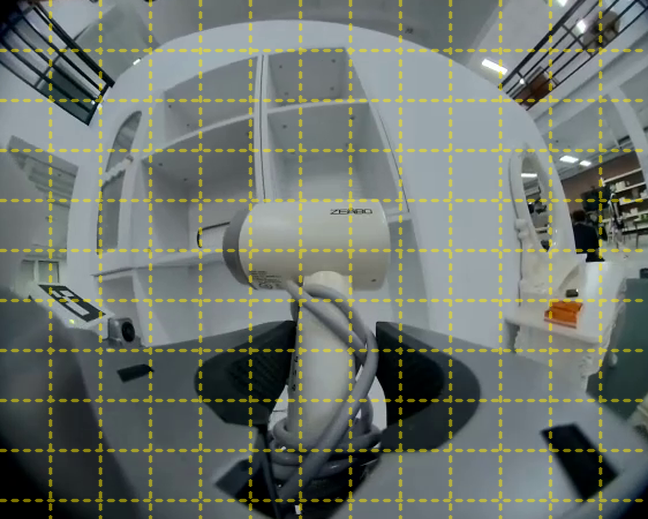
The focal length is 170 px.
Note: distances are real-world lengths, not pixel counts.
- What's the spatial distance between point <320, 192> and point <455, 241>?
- 21.6 in
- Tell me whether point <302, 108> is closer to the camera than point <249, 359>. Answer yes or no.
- no
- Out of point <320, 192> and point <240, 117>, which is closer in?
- point <240, 117>
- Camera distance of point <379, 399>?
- 17.4 in
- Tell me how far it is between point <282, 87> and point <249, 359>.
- 31.8 in
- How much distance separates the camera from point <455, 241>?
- 22.0 in
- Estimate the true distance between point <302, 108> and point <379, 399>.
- 32.5 in
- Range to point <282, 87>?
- 18.6 in
